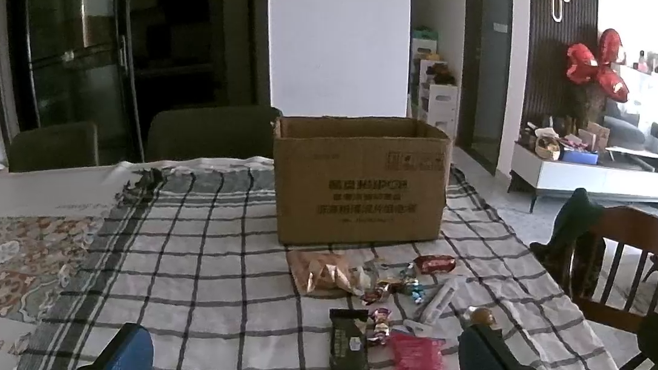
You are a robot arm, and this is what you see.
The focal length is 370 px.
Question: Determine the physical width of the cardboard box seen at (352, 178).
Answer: 22.6 cm.

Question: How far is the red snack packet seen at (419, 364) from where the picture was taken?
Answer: 30.0 cm.

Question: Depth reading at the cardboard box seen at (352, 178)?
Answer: 46.6 cm.

